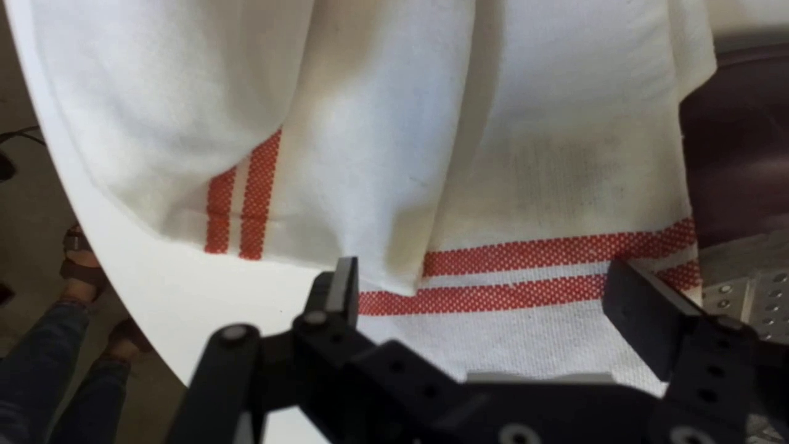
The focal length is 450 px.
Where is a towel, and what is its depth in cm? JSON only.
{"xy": [436, 137], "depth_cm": 16.1}
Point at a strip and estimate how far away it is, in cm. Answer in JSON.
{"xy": [259, 182], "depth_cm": 17.7}
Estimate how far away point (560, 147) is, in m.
0.161
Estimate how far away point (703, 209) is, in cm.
18.1
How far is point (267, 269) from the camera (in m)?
0.246
